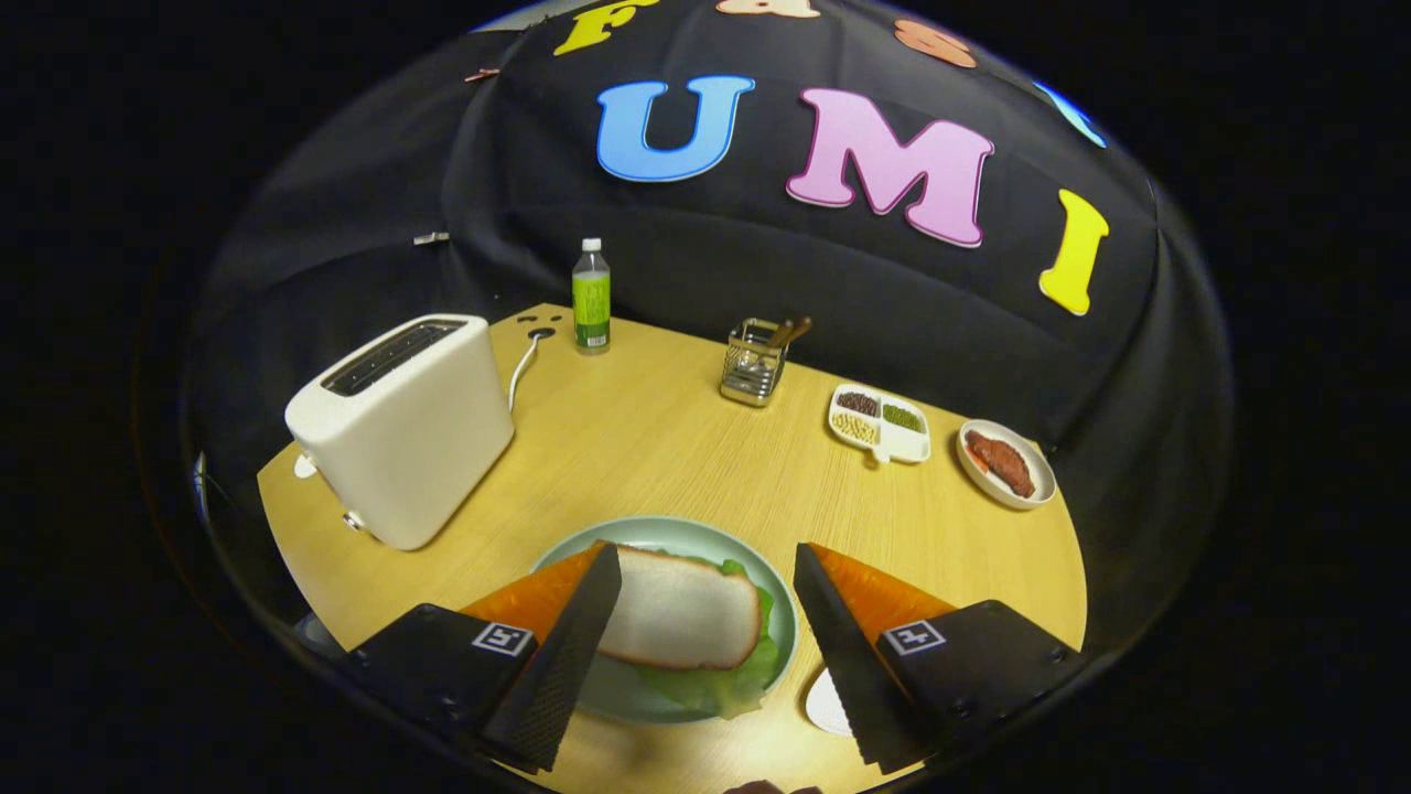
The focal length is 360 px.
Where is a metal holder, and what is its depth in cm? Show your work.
Location: (752, 373)
Edges: (726, 357), (782, 366)
Size in the image = sqrt((782 - 726)**2 + (366 - 357)**2) = 57 px
True size ~ 8.0 cm
Distance from the camera = focal length * true size / size in the image = 360 * 8.0 / 57 = 50.5 cm
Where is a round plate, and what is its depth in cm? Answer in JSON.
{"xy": [708, 544], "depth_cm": 28.0}
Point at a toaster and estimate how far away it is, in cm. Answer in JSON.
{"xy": [428, 406], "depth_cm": 21.8}
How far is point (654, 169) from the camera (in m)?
0.54
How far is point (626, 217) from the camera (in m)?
0.62
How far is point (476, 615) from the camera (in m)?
0.07
